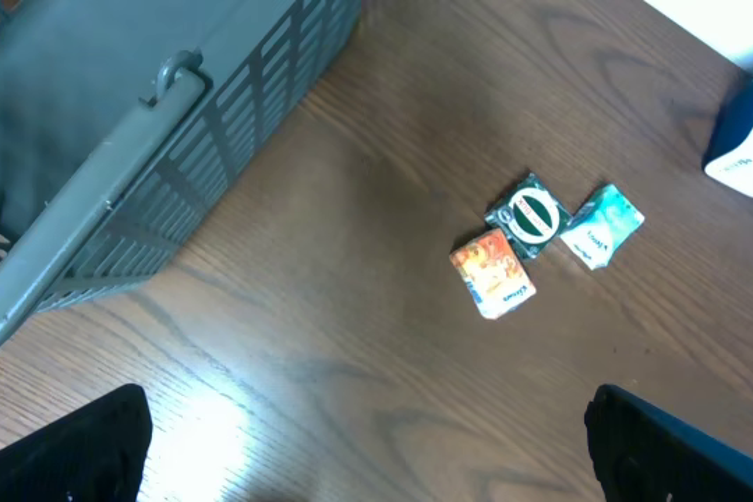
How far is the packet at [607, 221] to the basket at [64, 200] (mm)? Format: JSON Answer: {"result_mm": 454}
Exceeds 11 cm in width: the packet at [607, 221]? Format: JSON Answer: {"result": false}
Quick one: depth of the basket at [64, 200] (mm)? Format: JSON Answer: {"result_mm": 171}
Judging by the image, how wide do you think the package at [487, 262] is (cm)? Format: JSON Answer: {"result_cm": 5.4}
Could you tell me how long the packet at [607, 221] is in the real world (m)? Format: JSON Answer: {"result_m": 0.076}
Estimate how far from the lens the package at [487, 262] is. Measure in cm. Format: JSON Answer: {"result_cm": 42.9}
